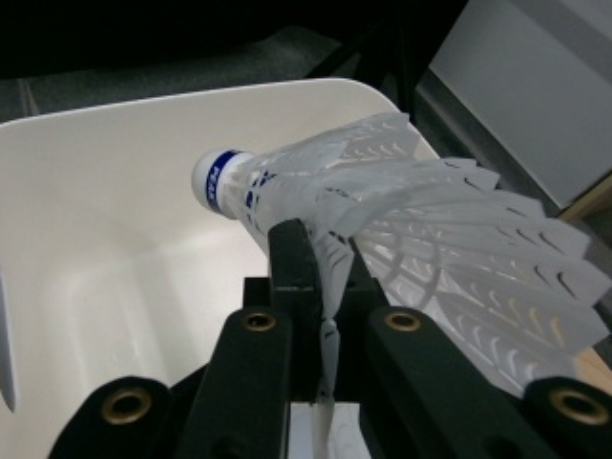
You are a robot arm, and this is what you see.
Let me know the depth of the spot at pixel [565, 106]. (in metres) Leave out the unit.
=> 1.276
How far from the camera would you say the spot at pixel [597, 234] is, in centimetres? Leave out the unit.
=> 146.2
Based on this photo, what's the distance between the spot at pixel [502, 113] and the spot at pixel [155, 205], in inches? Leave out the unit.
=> 56.0
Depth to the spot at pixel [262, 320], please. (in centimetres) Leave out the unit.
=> 7.4
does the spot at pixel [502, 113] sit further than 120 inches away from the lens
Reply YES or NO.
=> NO.
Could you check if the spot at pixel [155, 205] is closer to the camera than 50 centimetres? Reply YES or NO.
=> YES.
